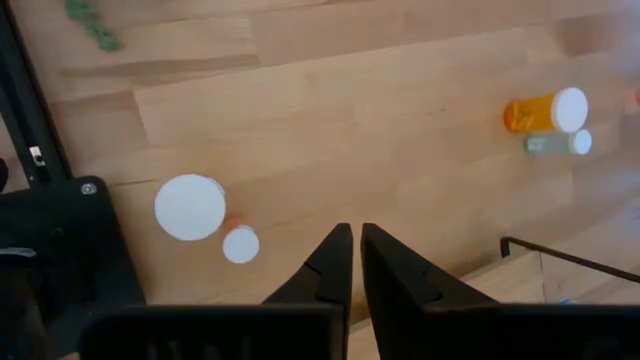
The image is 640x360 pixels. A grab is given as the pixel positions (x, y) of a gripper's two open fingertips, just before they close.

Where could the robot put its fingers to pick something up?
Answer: [[147, 184], [235, 215]]

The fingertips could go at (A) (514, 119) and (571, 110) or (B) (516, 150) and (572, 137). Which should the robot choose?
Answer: A

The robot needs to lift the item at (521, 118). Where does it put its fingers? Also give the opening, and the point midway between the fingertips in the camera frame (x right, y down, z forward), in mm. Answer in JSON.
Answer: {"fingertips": [[532, 148], [536, 80]], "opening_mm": 73, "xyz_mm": [232, -75, 351]}

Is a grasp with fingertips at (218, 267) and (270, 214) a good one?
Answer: Yes

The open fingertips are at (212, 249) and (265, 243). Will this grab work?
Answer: Yes

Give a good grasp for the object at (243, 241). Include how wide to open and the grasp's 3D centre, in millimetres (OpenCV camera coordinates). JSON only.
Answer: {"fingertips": [[219, 253], [253, 213]], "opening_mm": 42, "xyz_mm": [-71, 42, 266]}

